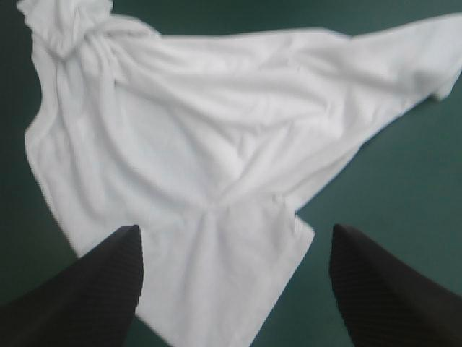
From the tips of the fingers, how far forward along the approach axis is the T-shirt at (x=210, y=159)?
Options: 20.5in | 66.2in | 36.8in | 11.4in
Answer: 11.4in
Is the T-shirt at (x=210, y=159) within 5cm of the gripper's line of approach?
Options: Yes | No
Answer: No
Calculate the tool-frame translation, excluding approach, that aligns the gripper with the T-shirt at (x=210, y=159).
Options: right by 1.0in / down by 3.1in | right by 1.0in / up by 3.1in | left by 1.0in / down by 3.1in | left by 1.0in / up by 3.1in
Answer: left by 1.0in / down by 3.1in
